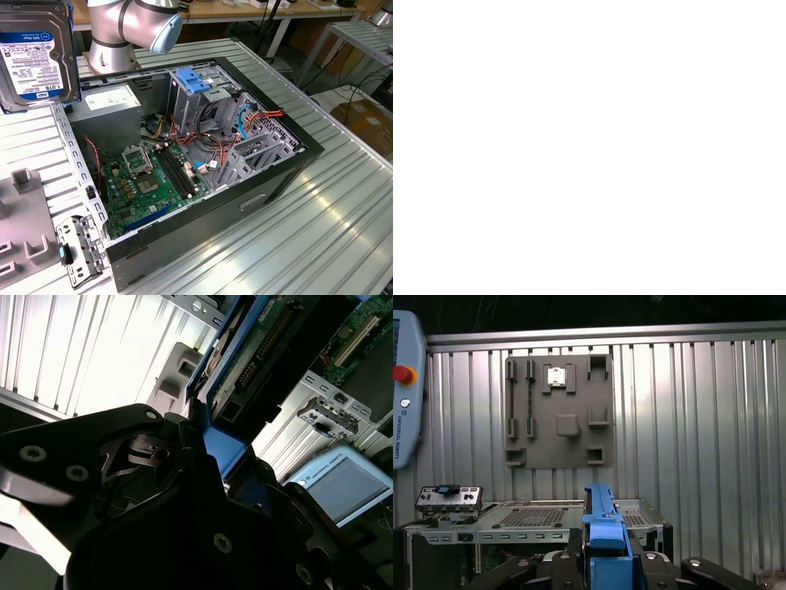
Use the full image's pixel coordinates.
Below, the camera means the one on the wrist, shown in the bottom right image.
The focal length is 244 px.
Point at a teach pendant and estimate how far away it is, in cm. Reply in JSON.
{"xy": [405, 387], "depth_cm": 44.3}
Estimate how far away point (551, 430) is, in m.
0.47
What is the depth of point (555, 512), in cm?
37.8
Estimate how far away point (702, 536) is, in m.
0.47
